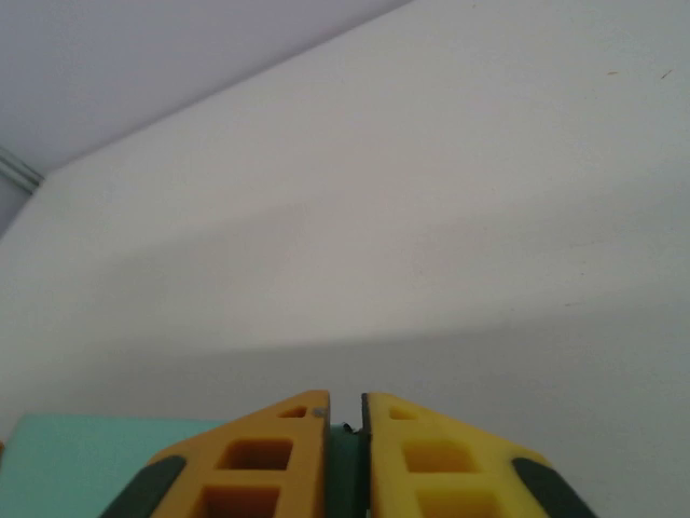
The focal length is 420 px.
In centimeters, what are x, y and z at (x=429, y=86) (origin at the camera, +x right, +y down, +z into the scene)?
(6.8, -14.1, 34.6)

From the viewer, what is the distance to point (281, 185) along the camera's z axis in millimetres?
363

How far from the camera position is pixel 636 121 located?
23.2 centimetres

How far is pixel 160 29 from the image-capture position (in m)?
0.522

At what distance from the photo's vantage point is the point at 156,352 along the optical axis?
0.311 m

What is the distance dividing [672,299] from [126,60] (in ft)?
2.114

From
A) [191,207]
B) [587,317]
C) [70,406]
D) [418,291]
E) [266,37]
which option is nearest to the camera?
[587,317]

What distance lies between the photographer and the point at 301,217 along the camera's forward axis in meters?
0.323

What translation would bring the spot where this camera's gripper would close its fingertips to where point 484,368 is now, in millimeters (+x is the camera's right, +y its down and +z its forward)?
(62, 15, 99)

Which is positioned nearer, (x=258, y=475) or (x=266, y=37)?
(x=258, y=475)

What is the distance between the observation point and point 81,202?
578mm

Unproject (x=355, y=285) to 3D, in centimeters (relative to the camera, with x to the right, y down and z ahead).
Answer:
(0.5, 1.7, 25.8)

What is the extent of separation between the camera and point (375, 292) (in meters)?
0.248

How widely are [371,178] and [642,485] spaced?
0.759 feet

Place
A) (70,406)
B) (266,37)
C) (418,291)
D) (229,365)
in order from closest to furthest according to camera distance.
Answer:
(418,291), (229,365), (70,406), (266,37)

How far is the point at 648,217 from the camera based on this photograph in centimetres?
19.8

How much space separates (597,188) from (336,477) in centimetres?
20.5

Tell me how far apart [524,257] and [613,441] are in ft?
0.303

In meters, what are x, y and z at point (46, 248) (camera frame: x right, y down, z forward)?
(-0.386, -0.012, 0.536)

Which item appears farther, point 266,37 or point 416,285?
point 266,37

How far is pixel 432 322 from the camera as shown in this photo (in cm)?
21.9

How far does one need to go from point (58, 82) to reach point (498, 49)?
60.3cm

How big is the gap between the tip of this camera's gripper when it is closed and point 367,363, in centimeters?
13.2

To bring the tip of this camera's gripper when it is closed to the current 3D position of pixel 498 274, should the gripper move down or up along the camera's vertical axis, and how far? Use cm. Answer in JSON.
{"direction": "up", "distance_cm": 2.7}

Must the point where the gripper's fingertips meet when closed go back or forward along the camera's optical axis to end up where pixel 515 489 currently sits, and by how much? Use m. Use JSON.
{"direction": "back", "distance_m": 0.037}

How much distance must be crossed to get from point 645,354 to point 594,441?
0.135ft

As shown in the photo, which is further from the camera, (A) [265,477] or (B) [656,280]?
(B) [656,280]
